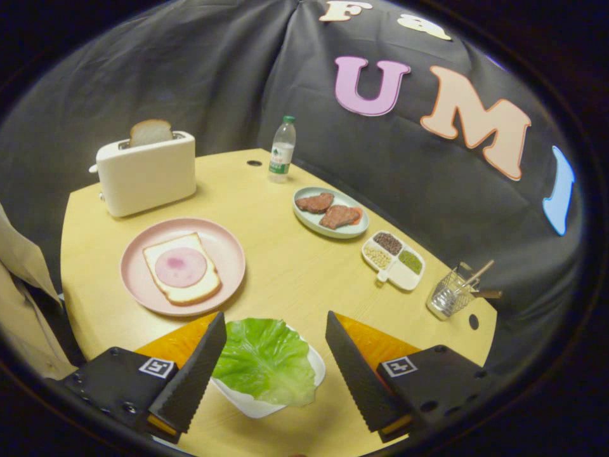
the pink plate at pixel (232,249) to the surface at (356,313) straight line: 25.0 cm
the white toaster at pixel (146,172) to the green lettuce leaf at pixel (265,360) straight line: 42.0 cm
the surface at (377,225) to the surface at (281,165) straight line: 33.4 cm
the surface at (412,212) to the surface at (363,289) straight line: 39.4 cm
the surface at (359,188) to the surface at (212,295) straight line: 64.4 cm
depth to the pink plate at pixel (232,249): 33.0 cm
